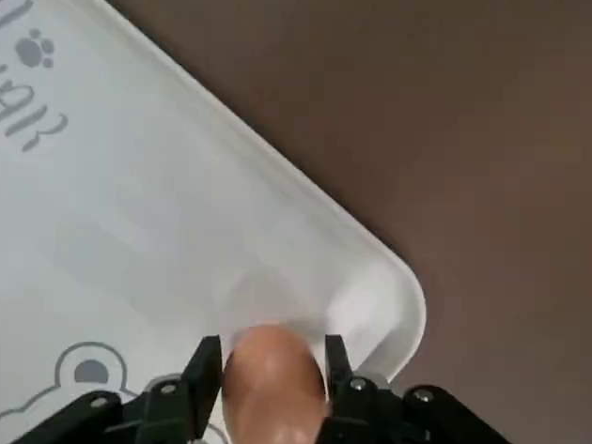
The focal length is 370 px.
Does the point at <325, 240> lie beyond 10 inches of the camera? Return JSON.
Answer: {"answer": false}
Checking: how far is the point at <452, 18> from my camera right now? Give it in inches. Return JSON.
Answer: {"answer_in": 6.7}
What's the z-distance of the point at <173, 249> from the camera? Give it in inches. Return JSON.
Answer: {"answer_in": 6.5}
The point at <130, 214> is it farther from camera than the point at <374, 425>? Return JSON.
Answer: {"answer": true}
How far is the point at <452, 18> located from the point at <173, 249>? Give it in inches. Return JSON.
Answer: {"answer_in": 6.6}
